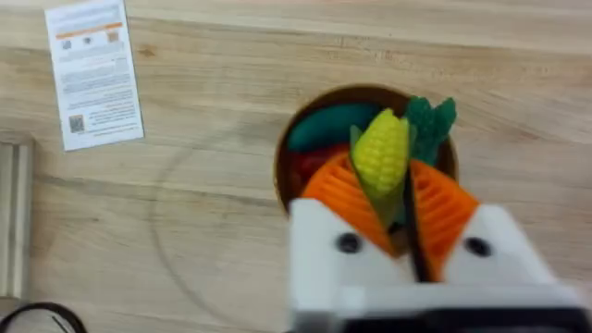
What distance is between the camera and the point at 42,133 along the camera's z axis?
39.9 cm

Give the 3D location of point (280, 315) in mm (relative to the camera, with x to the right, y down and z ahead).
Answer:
(-13, 150, 345)

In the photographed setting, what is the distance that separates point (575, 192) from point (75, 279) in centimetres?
53.6

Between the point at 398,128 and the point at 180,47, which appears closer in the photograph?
the point at 398,128

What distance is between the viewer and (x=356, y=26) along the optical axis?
39.1 centimetres

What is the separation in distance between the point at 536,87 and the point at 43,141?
56.4 cm

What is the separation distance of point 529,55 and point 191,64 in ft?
1.260

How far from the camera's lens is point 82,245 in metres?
0.372

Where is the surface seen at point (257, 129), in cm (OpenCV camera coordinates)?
(-4.0, -4.5, 37.8)

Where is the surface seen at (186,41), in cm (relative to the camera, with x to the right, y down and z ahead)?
(-12.7, -15.3, 40.0)

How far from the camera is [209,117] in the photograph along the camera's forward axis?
0.384 m

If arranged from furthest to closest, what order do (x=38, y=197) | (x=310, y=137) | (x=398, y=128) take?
(x=38, y=197) → (x=310, y=137) → (x=398, y=128)

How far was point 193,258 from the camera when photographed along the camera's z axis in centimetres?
35.8

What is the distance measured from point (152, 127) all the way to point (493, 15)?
413 millimetres

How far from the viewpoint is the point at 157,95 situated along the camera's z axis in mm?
396

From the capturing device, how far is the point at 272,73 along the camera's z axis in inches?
15.31

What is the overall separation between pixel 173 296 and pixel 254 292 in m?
0.086

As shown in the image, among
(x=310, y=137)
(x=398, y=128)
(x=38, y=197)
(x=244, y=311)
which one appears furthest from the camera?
(x=38, y=197)

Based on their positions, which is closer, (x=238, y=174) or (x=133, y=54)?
(x=238, y=174)

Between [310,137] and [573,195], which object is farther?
[573,195]

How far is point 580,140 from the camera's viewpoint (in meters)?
0.358

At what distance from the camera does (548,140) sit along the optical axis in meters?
0.359

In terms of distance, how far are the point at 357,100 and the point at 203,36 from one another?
21.9 cm
